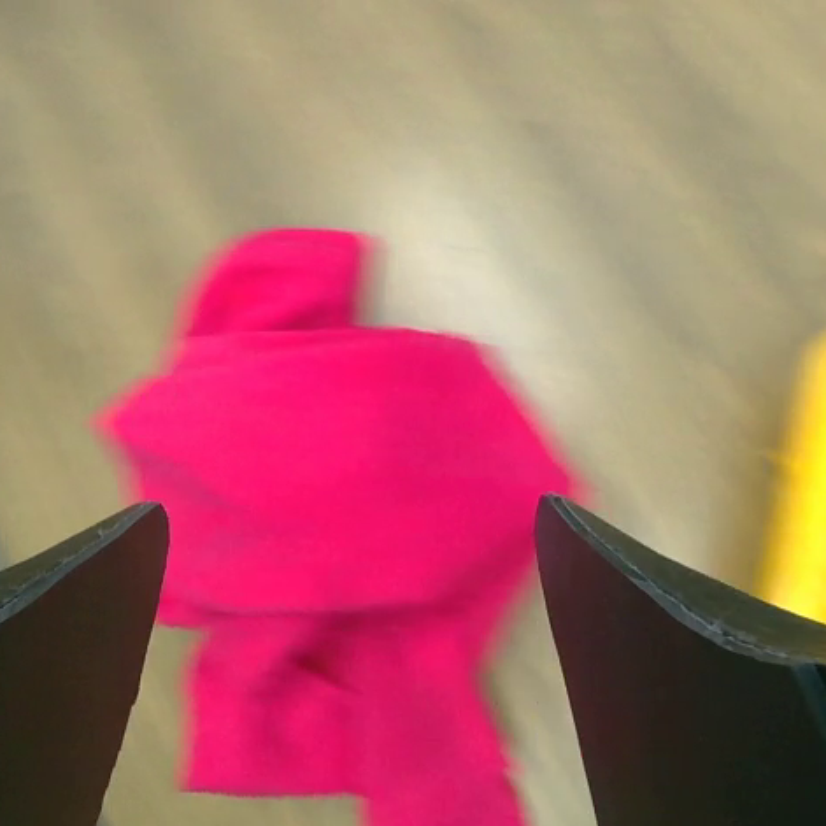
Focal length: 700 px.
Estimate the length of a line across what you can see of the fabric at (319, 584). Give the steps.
Actual size: about 26.5 cm
Endpoints: (292, 792), (366, 239)
Size in pixels = sqrt((366 - 292)^2 + (792 - 239)^2) = 558 px
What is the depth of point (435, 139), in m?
0.370
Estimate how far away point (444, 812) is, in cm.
29.2
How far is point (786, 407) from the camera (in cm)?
30.9
